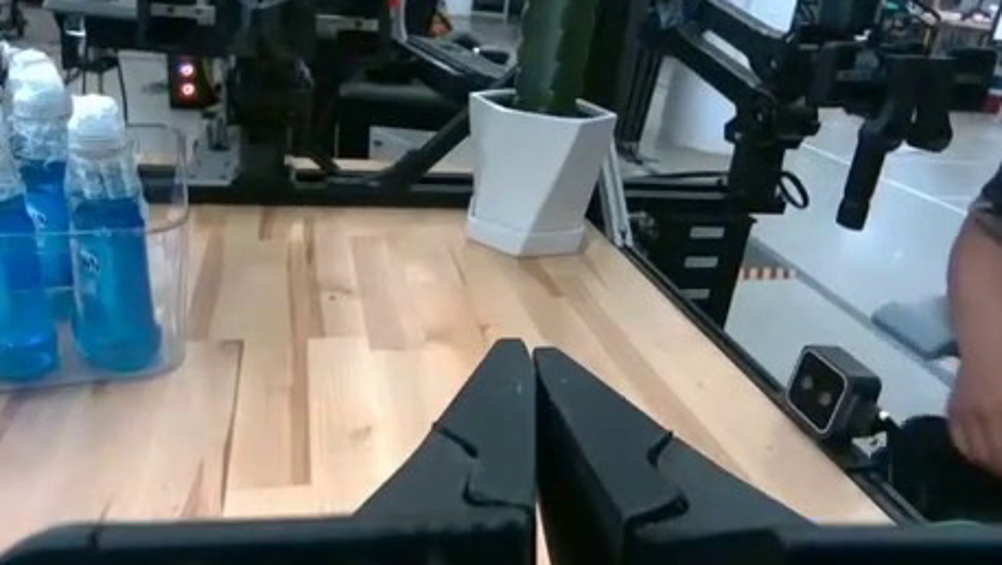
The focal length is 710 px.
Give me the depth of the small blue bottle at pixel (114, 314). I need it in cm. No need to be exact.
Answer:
About 42 cm
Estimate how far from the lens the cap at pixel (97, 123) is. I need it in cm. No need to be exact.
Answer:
About 40 cm
